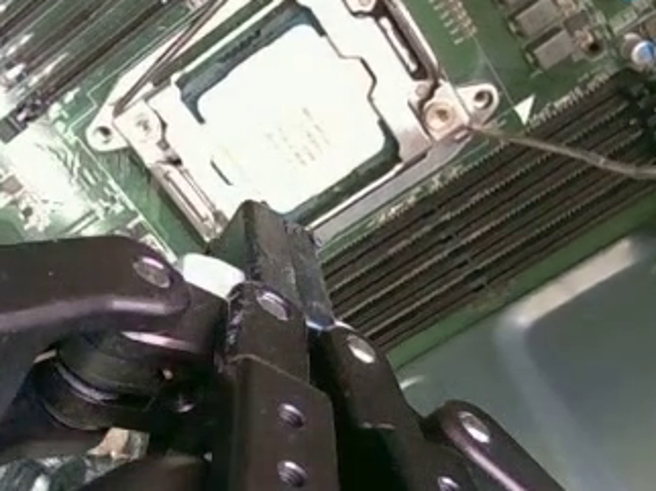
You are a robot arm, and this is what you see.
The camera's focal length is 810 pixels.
[request] What's the camera depth reading for the spot at (333, 326)?
[reply] around 0.137m
[request] Please determine how far apart the spot at (654, 298) and the spot at (642, 111) are.
[reply] around 0.053m
[request] Depth to the spot at (587, 33), please.
[reply] around 0.240m
[request] Tell me the distance from the viewpoint to the spot at (642, 111).
[reply] around 0.245m
[request] Give me the depth of the spot at (587, 302).
[reply] around 0.259m
[request] Using depth, how far is the spot at (92, 392) from the spot at (51, 11)?
[reply] around 0.147m
